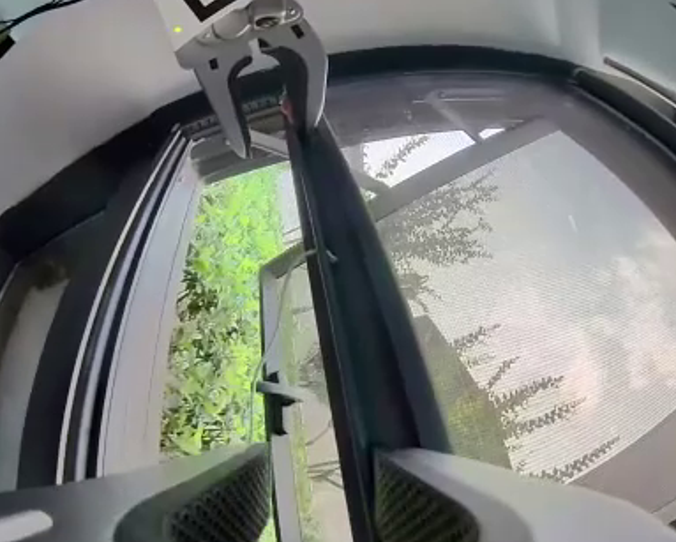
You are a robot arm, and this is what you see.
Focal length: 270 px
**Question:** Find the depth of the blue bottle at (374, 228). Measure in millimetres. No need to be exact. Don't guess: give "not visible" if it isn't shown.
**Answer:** not visible

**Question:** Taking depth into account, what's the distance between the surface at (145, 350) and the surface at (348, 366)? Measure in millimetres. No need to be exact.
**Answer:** 239

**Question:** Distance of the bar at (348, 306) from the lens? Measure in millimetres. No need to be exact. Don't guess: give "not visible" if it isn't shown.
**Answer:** 122

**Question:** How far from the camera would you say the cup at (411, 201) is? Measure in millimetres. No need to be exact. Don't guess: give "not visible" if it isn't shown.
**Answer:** not visible

